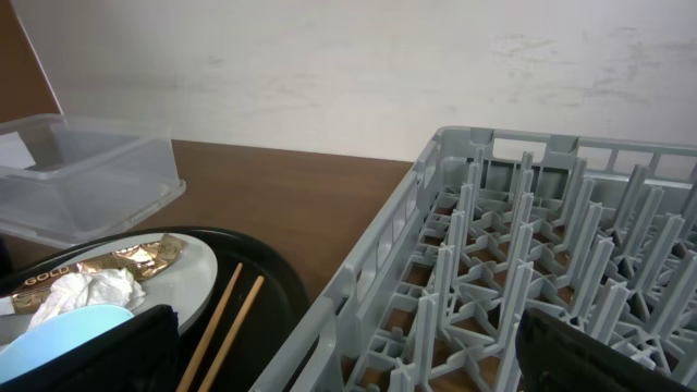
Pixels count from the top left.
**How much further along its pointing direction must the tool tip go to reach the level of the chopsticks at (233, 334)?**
154 millimeters

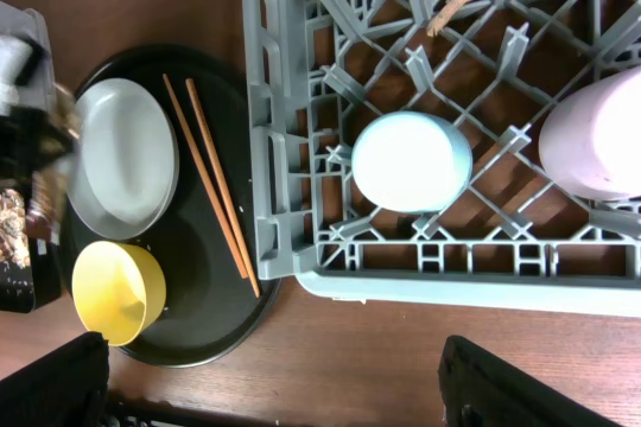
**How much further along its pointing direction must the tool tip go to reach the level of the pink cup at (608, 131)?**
108 millimeters

